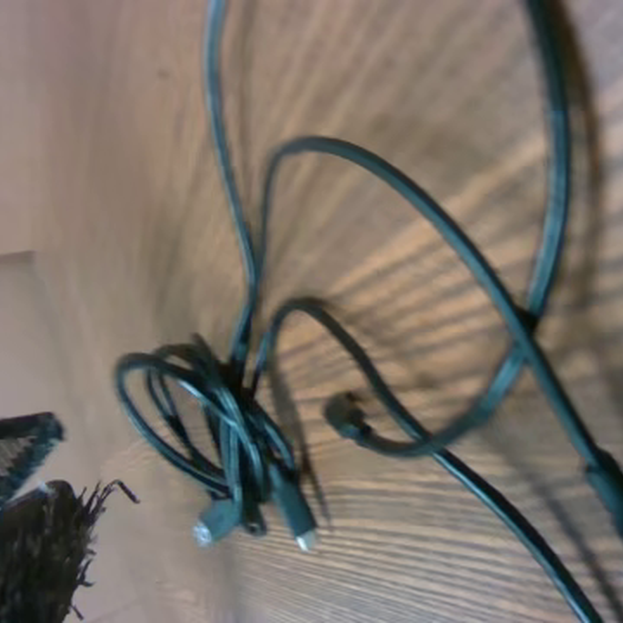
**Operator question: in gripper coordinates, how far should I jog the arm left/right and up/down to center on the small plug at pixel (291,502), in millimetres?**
In the gripper's own frame, pointing the fingers straight at the small plug at pixel (291,502) calls for a shift of 35 millimetres to the left and 105 millimetres down.

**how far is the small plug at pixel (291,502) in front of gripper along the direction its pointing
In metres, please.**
The small plug at pixel (291,502) is 0.113 metres ahead.

